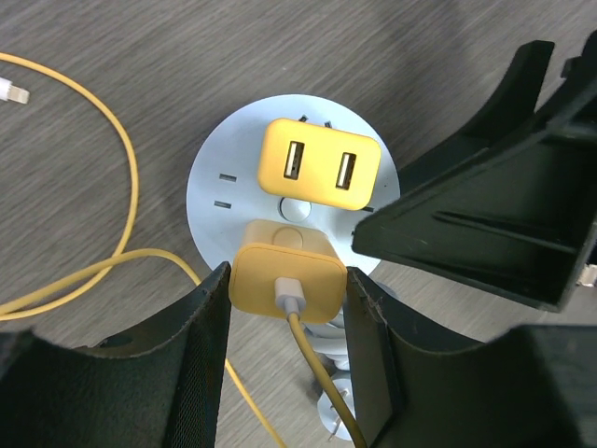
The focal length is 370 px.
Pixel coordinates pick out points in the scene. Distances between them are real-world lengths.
Operator: Give an estimate of the distance between pixel (131, 347) and pixel (105, 175).
Robot: I get 0.136 m.
Operator: what is distance of pixel (131, 347) to the camera
Robot: About 0.067 m.
Operator: I want to know how far pixel (382, 66) is from the camera.
Robot: I'd estimate 0.217 m.
